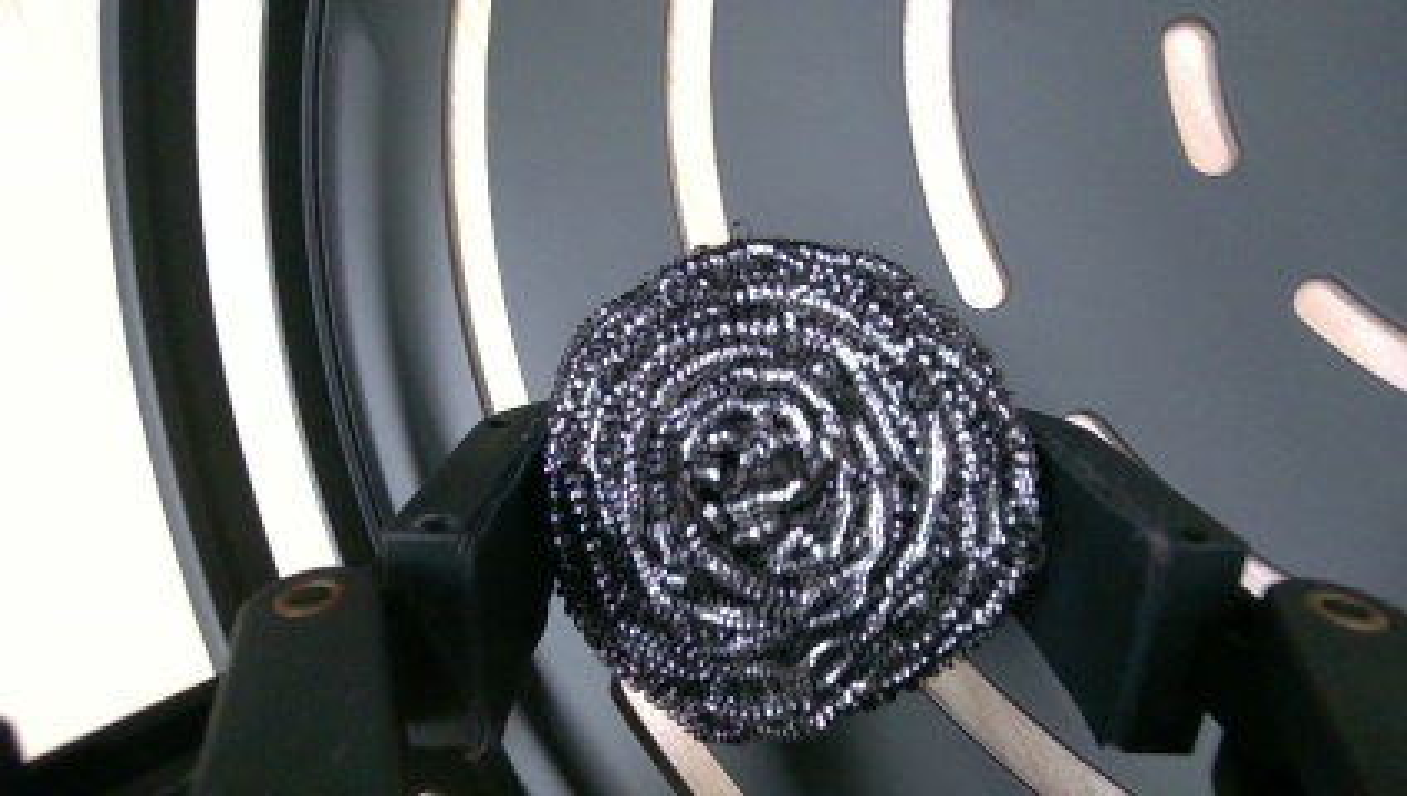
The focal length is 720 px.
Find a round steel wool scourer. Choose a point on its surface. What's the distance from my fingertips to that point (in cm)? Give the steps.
Where the fingertips would meet: at (758, 453), depth ≈ 11.2 cm
Round steel wool scourer: at (794, 452), depth ≈ 6.4 cm
Forward = object depth − fingertip depth = 6.4 − 11.2 = -4.8 cm
Right of the fingertips ≈ -0.1 cm
Down from the fingertips ≈ -0.4 cm
Straight-line distance = √(forward² + right² + down²) = √((-4.8)² + (-0.1)² + (-0.4)²) = 4.8 cm
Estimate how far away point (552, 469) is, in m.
0.073
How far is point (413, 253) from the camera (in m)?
0.126
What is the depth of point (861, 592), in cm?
6.2
